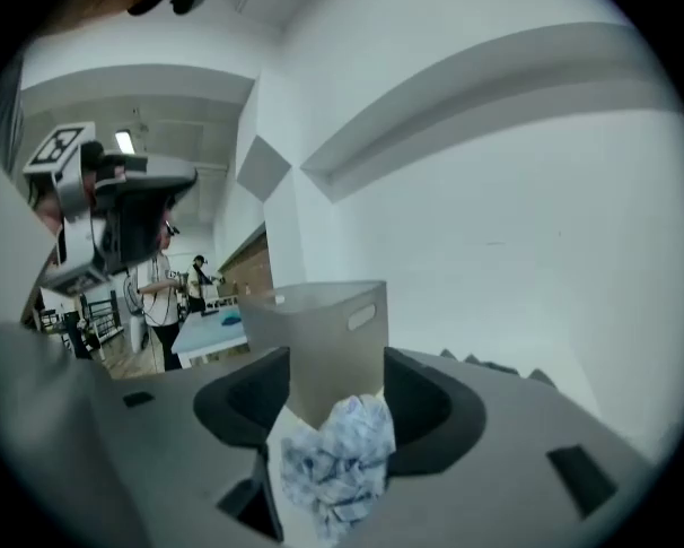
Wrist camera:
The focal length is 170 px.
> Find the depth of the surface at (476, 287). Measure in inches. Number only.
15.9
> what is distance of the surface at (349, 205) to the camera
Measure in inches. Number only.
26.3
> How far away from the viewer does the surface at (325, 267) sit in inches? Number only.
27.2
